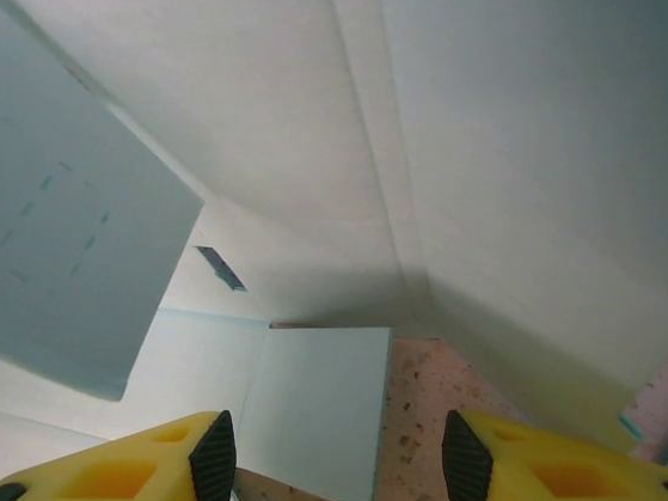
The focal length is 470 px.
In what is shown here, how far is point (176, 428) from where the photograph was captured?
8.1 cm

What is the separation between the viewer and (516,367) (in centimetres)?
10.4

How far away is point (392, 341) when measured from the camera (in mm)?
112

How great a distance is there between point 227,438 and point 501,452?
4.9 centimetres

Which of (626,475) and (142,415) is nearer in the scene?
(626,475)

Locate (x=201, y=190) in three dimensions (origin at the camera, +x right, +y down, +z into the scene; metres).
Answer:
(-0.024, -0.011, 0.085)

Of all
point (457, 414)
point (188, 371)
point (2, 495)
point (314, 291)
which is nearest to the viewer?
point (2, 495)

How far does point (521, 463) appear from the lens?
0.067 metres

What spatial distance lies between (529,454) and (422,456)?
0.043m

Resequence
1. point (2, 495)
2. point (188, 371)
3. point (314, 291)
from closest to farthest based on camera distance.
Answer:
point (2, 495) → point (314, 291) → point (188, 371)

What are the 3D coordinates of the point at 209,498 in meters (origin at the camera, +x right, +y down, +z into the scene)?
(-0.021, 0.042, 0.077)

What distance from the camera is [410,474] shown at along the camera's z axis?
10.8 cm

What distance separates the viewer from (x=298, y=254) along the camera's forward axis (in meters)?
0.097

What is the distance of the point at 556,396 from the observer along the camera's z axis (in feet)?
0.336

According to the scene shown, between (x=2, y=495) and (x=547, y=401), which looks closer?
(x=2, y=495)

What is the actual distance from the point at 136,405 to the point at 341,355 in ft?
0.217

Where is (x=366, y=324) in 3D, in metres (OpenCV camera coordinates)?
(0.008, 0.019, 0.118)

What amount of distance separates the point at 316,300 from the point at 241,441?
4.0cm

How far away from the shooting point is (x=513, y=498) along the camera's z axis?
0.197 feet

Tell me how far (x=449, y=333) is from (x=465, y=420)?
0.091 feet

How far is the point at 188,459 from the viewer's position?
69 millimetres
